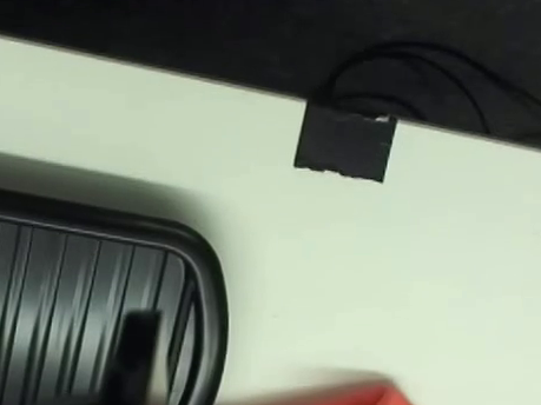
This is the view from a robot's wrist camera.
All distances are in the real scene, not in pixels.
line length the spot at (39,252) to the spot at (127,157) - 6.7 cm
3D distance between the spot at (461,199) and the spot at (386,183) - 4.3 cm
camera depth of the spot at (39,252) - 44.1 cm
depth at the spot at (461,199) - 47.7 cm
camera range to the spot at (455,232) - 48.0 cm
